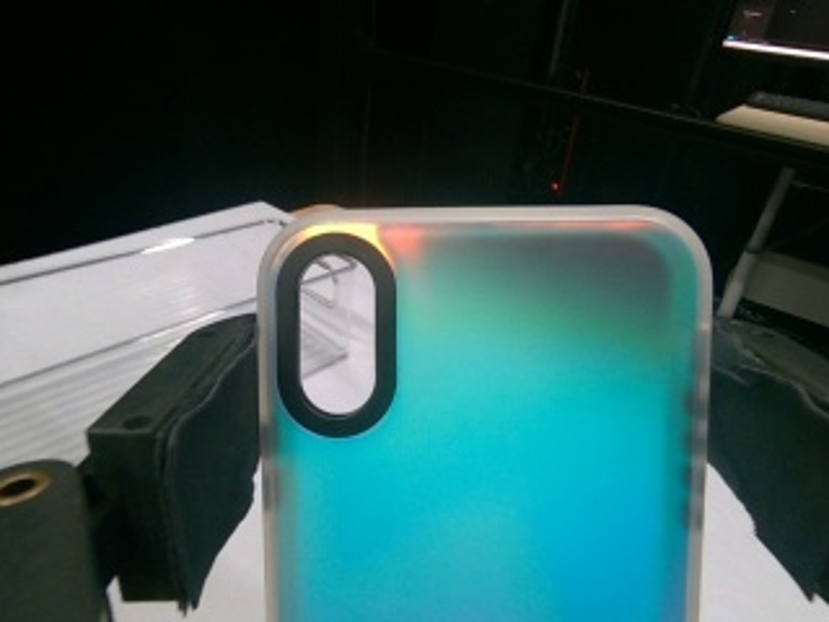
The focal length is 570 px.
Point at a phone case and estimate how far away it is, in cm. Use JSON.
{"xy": [485, 498], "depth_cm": 8.5}
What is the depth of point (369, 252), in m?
0.082
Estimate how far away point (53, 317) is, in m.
0.396
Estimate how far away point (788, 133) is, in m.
1.026
